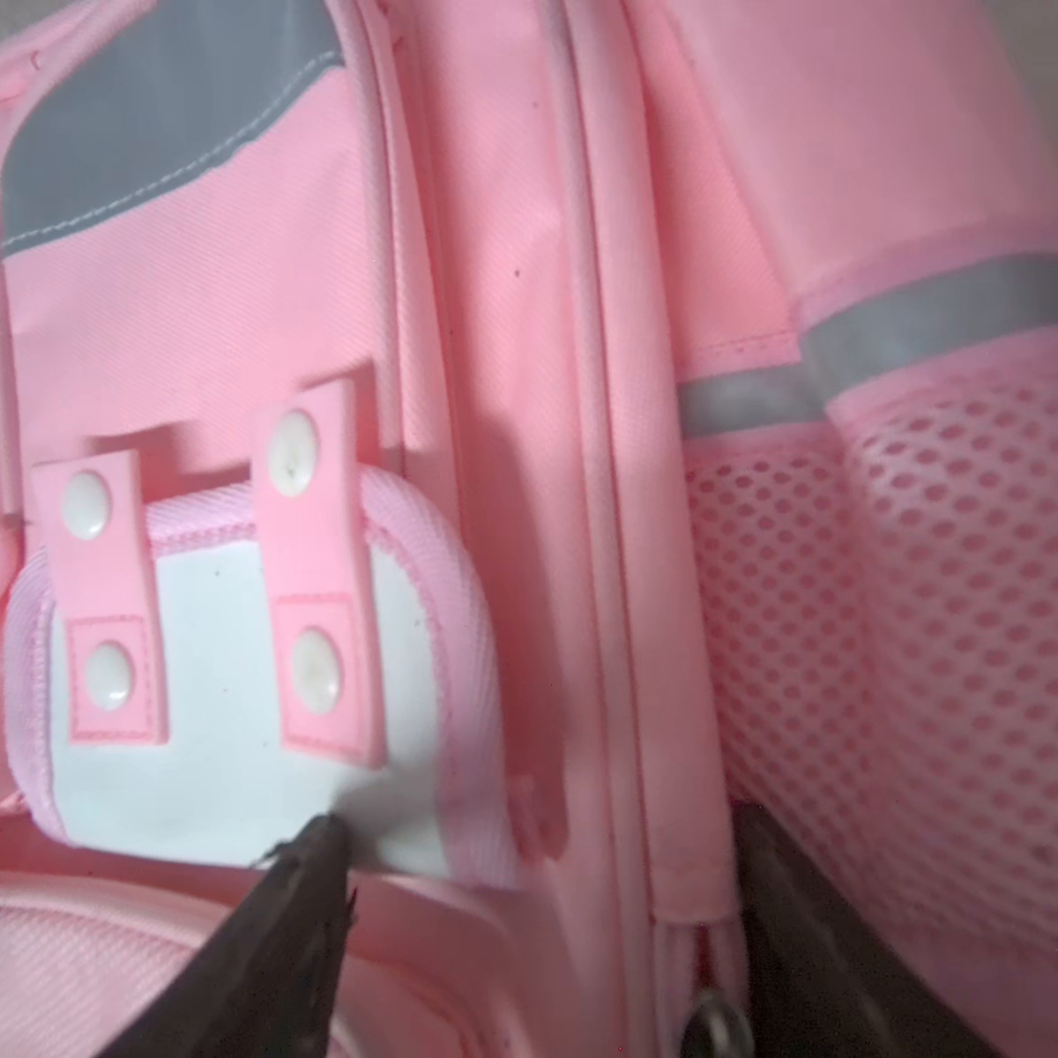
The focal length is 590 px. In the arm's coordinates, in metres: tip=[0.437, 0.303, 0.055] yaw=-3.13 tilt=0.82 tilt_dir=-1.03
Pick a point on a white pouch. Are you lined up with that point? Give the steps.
White pouch: pixel (227, 732)
Spot straight below the gripper: (525, 863)
Gap right in the image ≈ -0.051 m
Gap up in the image ≈ 0.019 m
Image right, in the arm's axes = (cos(yaw), sin(yaw)) = (cos(-3.13), sin(-3.13)) = (-1.000, -0.012)
Image up, in the arm's axes = (-sin(yaw), cos(yaw)) = (0.012, -1.000)
Move = gap right × image right + gap up × image up = -0.051 × (-1.000, -0.012) + 0.019 × (0.012, -1.000) = (0.051, -0.018) m
New position = tip + move = (0.437, 0.303) + (0.051, -0.018) = (0.488, 0.285) m
Distance to move = √(0.051² + (-0.018)²) = 0.054 m
Lined up (within 0.02 m)? 0.054 ≥ 0.02, so no
